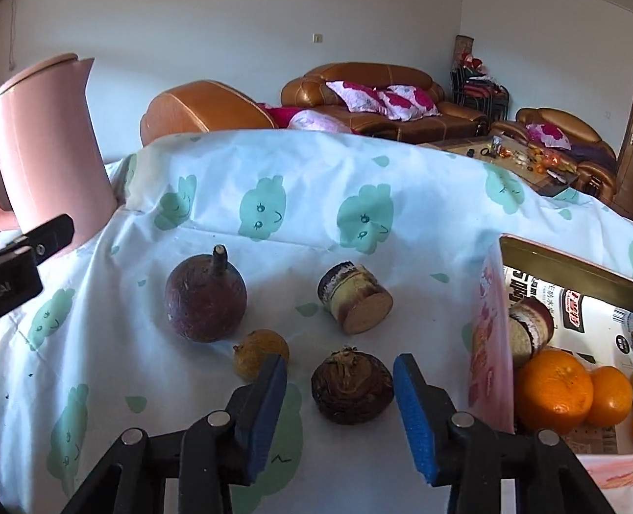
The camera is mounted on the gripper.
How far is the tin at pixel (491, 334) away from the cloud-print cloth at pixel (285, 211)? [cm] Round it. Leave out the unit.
19
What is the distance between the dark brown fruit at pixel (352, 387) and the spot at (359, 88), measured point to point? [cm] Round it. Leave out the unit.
247
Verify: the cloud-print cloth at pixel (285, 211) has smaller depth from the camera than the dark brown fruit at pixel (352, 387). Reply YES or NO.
NO
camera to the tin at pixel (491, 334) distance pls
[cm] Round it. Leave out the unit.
13
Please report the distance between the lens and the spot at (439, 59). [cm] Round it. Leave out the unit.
317
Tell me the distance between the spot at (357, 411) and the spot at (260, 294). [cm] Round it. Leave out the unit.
10
